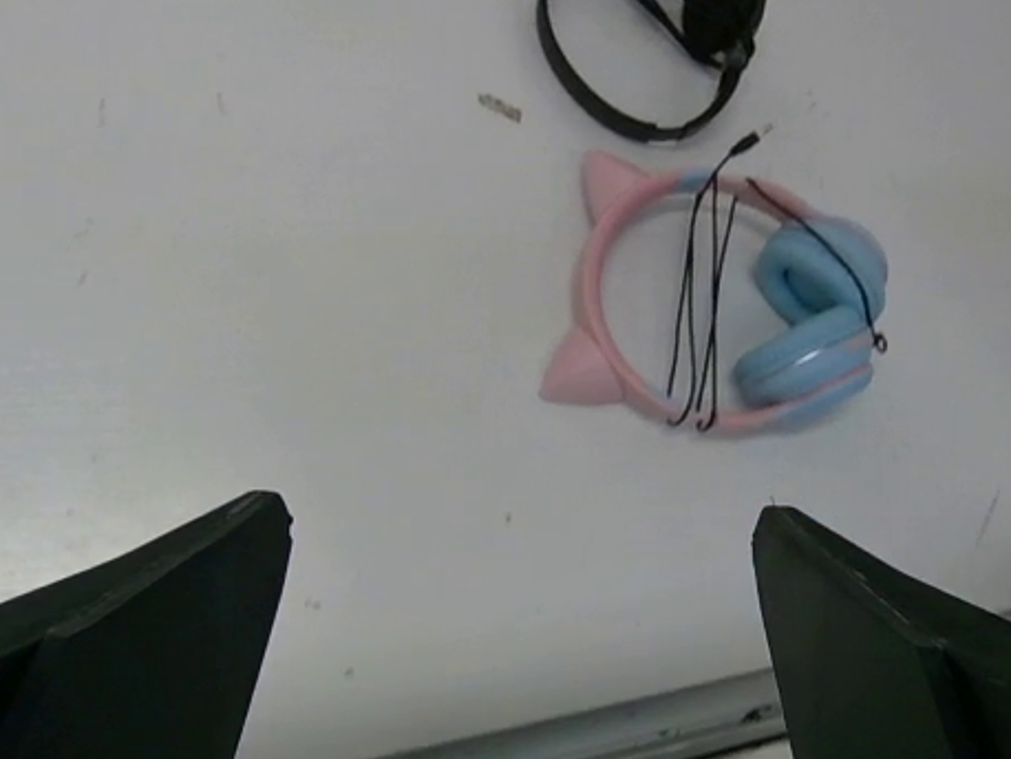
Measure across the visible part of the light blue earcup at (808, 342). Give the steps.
True size ≈ 13.1 cm
Opposite edges: (792, 420), (834, 220)
Size in the image = √((834 - 792)² + (420 - 220)²) = 204 px
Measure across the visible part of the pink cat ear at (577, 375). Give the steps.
True size ≈ 4.4 cm
Opposite edges: (543, 396), (604, 360)
Size in the image = √((604 - 543)² + (396 - 360)²) = 71 px
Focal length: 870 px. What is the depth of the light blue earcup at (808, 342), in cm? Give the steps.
Distance = focal length × true size / size in the image = 870 × 13.1 / 204 = 55.9 cm
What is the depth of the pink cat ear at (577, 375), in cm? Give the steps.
Distance = focal length × true size / size in the image = 870 × 4.4 / 71 = 53.9 cm
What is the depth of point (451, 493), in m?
0.495
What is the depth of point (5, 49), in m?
0.472
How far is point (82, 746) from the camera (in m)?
0.087
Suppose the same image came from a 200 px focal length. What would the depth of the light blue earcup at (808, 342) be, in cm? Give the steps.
Distance = focal length × true size / size in the image = 200 × 13.1 / 204 = 12.8 cm
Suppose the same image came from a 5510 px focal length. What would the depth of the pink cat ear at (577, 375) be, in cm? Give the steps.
Distance = focal length × true size / size in the image = 5510 × 4.4 / 71 = 341.5 cm
